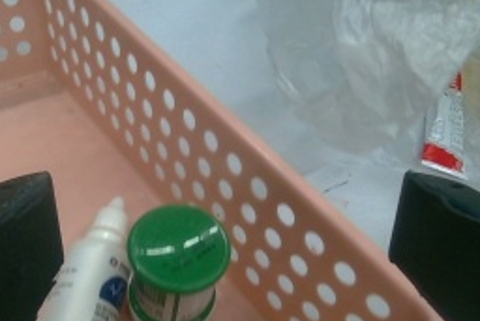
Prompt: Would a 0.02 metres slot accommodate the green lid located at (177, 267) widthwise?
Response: Nope

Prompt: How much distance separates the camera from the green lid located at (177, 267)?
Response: 0.150 metres

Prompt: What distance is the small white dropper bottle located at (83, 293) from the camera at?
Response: 0.163 metres

